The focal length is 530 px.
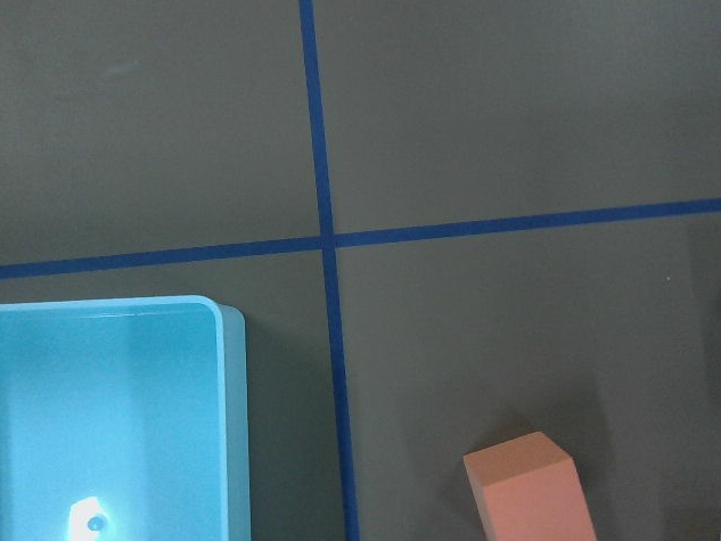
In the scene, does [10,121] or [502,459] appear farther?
[10,121]

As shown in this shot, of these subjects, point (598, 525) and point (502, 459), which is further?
point (598, 525)

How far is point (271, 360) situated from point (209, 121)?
0.18 meters

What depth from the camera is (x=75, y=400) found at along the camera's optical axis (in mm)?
379

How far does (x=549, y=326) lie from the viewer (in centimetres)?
39.4

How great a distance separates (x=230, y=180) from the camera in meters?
0.39

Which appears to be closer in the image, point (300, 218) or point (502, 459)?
point (502, 459)

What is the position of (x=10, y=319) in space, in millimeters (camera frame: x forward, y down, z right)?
(375, 35, -249)

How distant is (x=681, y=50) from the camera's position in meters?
0.41

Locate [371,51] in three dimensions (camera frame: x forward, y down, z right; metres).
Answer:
(0.400, -0.165, 0.009)

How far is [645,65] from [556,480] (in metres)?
0.31

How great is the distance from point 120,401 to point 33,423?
6.4cm

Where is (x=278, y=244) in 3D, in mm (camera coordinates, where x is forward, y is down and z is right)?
(393, -19, -61)

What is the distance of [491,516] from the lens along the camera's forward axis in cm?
32.6

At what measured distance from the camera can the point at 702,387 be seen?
0.39m

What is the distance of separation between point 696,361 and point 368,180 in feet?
0.92

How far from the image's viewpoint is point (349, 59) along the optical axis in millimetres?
399

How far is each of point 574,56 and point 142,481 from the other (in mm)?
449

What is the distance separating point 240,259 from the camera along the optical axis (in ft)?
1.29

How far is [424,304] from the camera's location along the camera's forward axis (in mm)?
392

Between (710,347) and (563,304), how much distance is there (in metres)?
0.12
